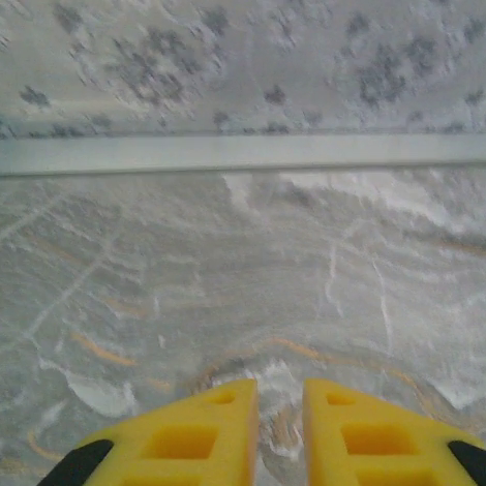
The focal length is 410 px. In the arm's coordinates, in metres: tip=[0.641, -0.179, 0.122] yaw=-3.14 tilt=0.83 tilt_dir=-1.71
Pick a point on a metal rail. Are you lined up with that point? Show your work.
Metal rail: pixel (269, 153)
Spot straight below the gripper: (248, 403)
Error right in the image ~ 0.007 m
Error up in the image ~ 0.125 m
Image right, in the arm's axes = (cos(yaw), sin(yaw)) = (cos(-3.14), sin(-3.14)) = (-1.000, -0.002)
Image up, in the arm's axes = (-sin(yaw), cos(yaw)) = (0.002, -1.000)
Move = error right * image right + error up * image up = 0.007 * (-1.000, -0.002) + 0.125 * (0.002, -1.000) = (-0.007, -0.125) m
Target = tip + move = (0.641, -0.179) + (-0.007, -0.125) = (0.634, -0.304) m
Length of the move = sqrt((-0.007)**2 + (-0.125)**2) = 0.125 m
Lined up (within 0.02 m)? 0.125 >= 0.02, so no
